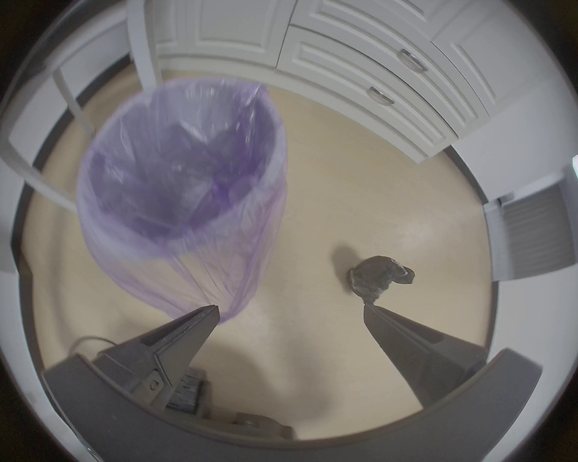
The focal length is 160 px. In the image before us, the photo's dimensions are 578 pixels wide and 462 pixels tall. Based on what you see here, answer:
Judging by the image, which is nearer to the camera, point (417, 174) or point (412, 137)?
point (412, 137)

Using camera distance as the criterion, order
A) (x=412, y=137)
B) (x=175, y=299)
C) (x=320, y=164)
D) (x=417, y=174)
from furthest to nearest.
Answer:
(x=417, y=174) > (x=412, y=137) > (x=320, y=164) > (x=175, y=299)

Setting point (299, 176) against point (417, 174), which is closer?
point (299, 176)

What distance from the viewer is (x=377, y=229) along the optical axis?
44.8 centimetres

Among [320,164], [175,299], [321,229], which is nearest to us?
[175,299]

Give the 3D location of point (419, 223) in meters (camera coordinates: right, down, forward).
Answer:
(0.529, -0.033, 0.520)

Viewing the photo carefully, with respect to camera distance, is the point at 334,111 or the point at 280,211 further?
the point at 334,111

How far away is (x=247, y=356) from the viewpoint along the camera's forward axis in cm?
28.3

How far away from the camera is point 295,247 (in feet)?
1.217

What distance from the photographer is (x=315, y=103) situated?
0.528 meters

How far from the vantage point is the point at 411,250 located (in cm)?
47.3

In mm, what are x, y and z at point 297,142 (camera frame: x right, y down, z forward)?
(28, -277, 447)

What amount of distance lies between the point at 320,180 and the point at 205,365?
21.85 inches

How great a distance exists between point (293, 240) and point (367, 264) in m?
0.174

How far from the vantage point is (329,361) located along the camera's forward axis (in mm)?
322

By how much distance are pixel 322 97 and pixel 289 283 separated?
2.268 feet

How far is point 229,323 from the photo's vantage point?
29.3 cm

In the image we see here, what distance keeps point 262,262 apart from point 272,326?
0.147 meters

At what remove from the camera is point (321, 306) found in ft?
1.158

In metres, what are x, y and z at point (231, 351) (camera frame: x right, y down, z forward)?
(-0.124, 0.262, 0.278)

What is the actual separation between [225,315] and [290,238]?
0.228m

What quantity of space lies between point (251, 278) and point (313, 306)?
0.162 metres

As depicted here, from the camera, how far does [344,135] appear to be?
20.33 inches
